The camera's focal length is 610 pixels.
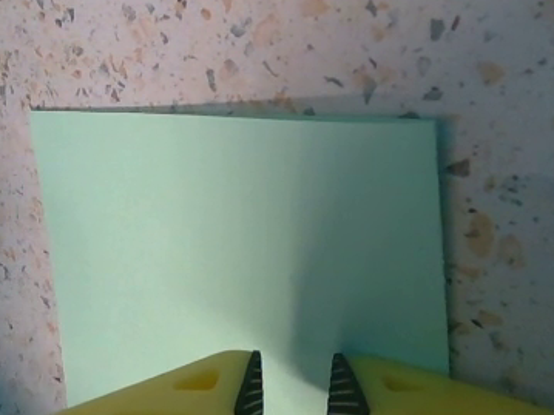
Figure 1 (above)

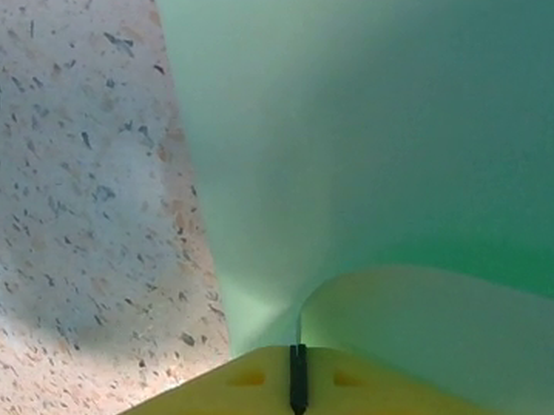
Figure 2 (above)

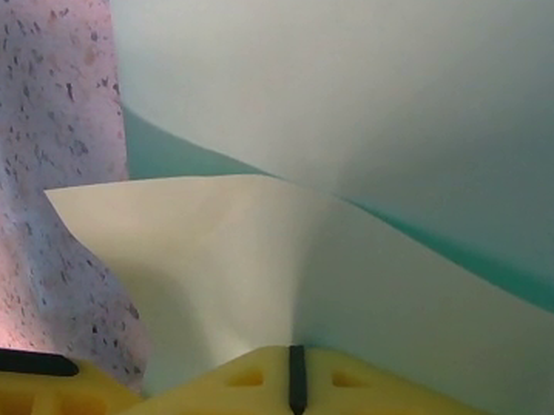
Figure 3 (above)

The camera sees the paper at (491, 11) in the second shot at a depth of 2.6 inches.
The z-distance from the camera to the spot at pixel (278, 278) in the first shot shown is 3.9 inches.
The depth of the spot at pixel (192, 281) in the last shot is 4.3 inches.
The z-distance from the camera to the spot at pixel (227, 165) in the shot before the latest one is 4.0 inches.
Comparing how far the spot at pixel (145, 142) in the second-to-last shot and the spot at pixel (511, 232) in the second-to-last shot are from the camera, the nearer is the spot at pixel (511, 232) in the second-to-last shot.
